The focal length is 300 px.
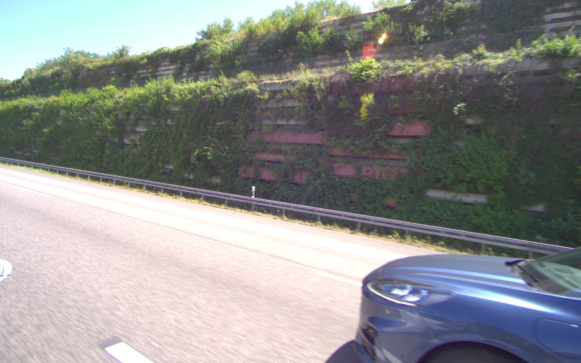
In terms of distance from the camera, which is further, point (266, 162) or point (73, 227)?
point (266, 162)

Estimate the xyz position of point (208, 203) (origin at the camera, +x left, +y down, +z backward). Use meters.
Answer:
(5.35, 0.88, -19.26)

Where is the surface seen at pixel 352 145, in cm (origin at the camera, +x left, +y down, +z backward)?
(-349, -245, -1701)

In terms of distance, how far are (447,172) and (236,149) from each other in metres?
13.5

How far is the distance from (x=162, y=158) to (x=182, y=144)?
8.73 feet

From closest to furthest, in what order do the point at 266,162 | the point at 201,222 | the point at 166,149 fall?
the point at 201,222 → the point at 266,162 → the point at 166,149

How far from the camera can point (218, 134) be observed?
22.4m

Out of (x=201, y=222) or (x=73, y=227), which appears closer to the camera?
(x=73, y=227)

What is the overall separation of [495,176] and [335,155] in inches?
316

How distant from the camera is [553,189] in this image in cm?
1216

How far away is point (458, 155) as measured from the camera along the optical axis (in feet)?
45.4

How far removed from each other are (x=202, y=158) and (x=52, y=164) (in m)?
24.4

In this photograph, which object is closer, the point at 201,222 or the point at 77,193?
the point at 201,222

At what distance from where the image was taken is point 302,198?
17634mm

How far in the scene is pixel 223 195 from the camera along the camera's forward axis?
55.8 feet

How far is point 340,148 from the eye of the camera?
676 inches

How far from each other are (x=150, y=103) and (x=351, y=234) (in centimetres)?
2338

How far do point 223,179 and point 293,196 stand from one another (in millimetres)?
5890

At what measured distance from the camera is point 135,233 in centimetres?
713

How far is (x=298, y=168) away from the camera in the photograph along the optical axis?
18.6 metres

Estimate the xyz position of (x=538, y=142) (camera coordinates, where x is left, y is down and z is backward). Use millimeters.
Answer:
(-10366, -1892, -12546)

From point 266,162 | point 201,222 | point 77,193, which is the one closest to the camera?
point 201,222

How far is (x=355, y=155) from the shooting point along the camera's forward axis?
55.3 feet
